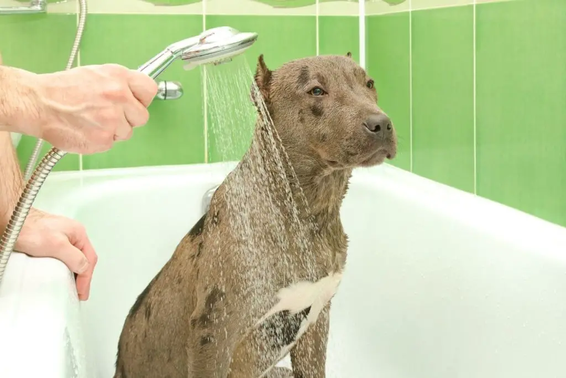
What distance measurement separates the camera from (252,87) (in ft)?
4.94

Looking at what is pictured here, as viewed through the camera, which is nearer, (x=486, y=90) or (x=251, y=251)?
(x=251, y=251)

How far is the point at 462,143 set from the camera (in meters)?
1.96

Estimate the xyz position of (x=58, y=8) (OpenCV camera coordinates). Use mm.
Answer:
(-752, -605, 2150)

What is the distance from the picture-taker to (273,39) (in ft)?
8.08

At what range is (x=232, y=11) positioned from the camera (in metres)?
2.43

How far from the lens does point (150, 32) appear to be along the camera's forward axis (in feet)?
7.73

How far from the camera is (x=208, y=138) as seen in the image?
249cm

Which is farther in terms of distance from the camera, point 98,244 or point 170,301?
point 98,244

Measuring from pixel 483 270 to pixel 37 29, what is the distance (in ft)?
5.01

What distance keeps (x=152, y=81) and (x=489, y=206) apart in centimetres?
112

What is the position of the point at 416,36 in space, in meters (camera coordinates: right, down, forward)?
(0.46, -0.52, 2.19)

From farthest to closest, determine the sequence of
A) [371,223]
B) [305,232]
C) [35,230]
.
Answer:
[371,223], [305,232], [35,230]

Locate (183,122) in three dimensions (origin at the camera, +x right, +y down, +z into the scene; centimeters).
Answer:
(-38, -25, 243)

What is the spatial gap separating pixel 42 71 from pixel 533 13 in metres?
1.43

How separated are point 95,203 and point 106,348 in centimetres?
46

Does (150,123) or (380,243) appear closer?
(380,243)

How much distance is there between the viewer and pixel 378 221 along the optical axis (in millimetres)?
2078

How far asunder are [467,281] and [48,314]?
1.03m

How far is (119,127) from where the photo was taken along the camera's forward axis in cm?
88

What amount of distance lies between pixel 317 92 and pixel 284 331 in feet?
1.75

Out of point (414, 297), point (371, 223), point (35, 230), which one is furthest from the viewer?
point (371, 223)

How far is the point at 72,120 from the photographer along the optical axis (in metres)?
0.86
